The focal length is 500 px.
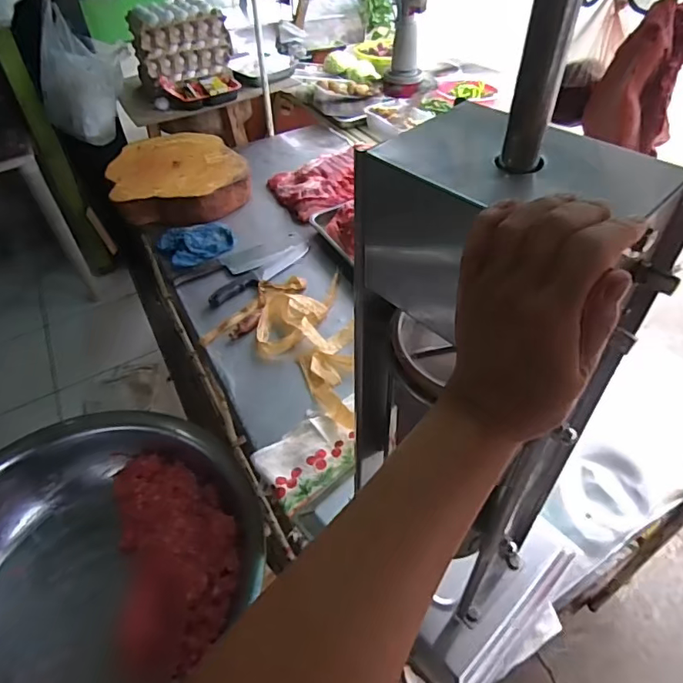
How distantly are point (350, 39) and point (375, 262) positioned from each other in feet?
6.84

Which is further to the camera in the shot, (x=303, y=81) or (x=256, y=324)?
(x=303, y=81)

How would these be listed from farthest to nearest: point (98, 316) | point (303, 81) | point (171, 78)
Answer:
point (98, 316) > point (303, 81) > point (171, 78)

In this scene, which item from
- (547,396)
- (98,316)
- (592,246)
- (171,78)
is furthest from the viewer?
(98,316)

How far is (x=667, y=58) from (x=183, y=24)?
1458mm

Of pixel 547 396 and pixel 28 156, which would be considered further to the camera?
pixel 28 156

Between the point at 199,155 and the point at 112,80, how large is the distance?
45.8cm

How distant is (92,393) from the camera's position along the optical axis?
69.55 inches

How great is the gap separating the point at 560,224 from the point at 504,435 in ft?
0.40

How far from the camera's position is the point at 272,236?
4.181ft

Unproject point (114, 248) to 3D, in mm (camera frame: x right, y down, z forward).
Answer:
(-969, -403, 2032)

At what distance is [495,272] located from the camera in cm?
27.8

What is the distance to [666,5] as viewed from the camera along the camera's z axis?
519mm

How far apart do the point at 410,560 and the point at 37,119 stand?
1.93 metres

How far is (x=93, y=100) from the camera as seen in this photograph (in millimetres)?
1511

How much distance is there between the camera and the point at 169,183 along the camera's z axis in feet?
4.27

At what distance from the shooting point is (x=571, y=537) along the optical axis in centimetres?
76.5

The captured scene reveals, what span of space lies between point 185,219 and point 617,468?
3.744ft

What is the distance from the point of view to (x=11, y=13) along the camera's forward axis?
4.563ft

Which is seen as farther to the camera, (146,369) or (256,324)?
(146,369)

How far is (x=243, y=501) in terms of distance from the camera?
3.181ft

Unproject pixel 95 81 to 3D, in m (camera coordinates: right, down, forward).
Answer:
(-0.797, -0.845, 1.479)

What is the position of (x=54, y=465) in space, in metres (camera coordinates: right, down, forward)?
(-0.581, 0.243, 1.009)
